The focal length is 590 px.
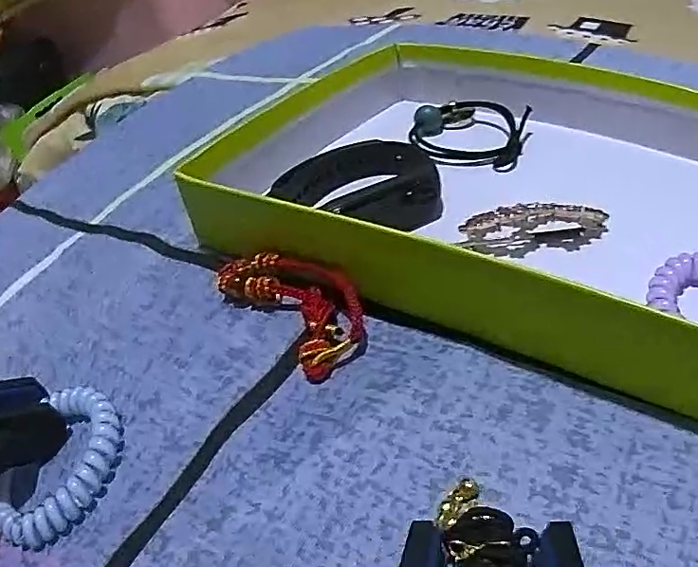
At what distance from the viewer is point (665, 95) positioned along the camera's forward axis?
0.222 metres

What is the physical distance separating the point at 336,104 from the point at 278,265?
0.116m

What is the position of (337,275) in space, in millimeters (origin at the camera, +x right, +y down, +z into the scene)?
(-4, -2, 178)

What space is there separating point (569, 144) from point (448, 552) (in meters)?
0.197

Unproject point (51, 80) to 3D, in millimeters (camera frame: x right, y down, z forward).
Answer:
(-617, -429, 1028)

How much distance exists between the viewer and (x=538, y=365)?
0.496ft

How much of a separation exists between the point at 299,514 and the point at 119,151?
0.281 meters

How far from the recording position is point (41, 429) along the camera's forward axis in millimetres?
161

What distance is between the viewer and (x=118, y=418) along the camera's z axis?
0.548 feet

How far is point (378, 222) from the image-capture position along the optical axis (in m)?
0.202

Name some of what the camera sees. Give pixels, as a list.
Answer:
- black band [362, 186]

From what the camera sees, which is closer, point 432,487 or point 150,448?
point 432,487

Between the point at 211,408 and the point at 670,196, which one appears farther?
the point at 670,196

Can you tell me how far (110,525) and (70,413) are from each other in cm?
4.6

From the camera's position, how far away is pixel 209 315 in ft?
0.644

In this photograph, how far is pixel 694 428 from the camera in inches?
4.93

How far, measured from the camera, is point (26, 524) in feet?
0.458

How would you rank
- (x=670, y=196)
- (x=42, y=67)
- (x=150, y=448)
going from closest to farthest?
(x=150, y=448)
(x=670, y=196)
(x=42, y=67)
